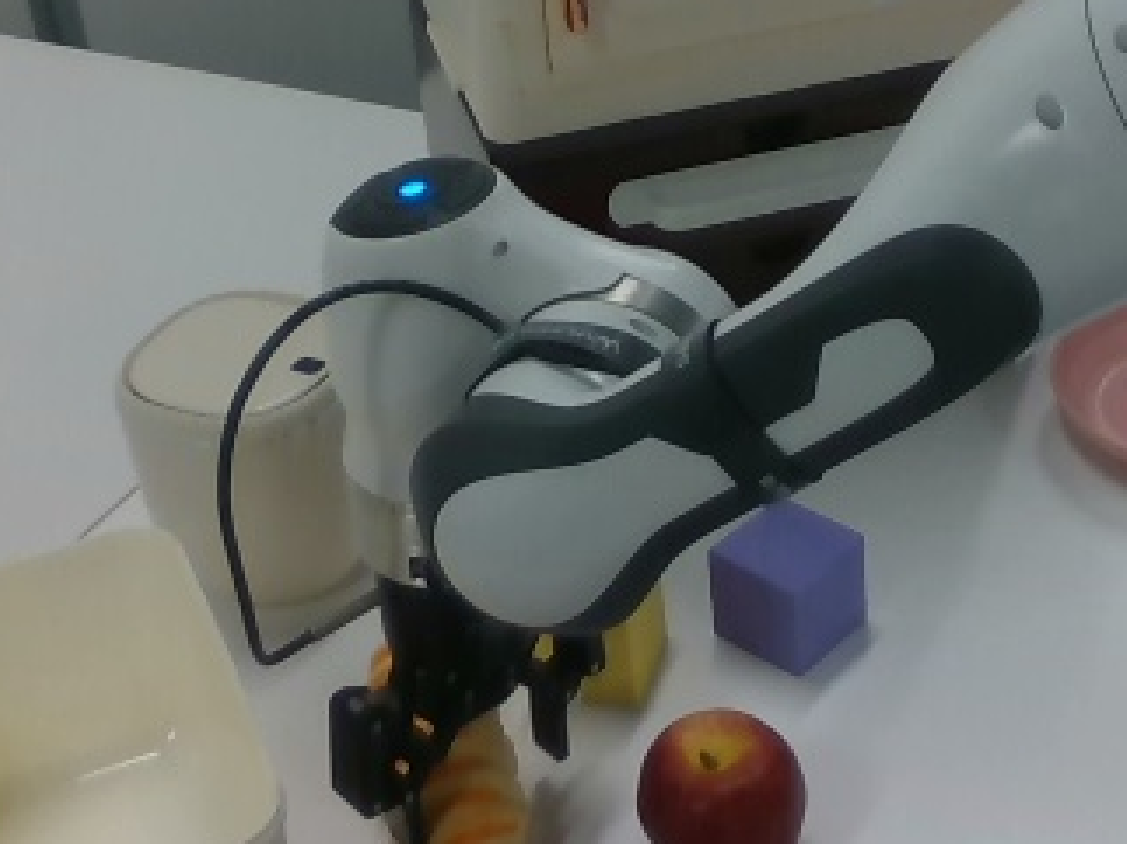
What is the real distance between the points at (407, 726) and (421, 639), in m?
0.07
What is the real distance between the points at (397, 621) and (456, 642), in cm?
2.9
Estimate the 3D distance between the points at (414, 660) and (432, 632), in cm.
2.3
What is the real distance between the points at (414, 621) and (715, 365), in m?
0.28
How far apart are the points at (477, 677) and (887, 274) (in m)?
0.38
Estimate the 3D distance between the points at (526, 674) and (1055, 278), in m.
0.41
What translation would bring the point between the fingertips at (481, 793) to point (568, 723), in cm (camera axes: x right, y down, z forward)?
4.3, -3.2, 1.3
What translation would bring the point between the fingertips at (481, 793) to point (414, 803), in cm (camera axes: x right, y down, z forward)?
-2.9, -0.7, -5.1
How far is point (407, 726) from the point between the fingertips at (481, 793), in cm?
7.0
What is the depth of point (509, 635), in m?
0.96
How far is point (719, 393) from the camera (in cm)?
72.7
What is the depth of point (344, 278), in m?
0.85
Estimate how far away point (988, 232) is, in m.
0.69
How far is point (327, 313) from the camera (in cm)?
87.1
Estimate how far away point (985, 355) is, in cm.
70.1
